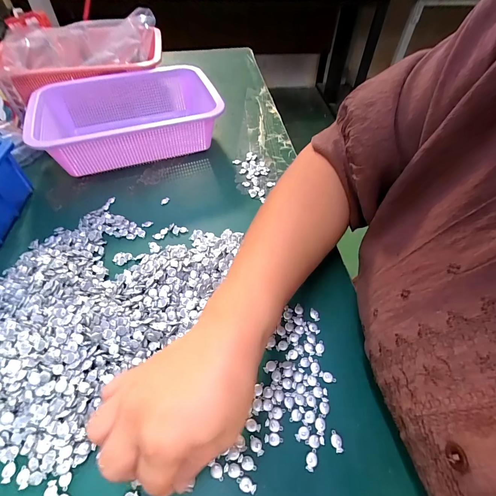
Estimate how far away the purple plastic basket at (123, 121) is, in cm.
46.3
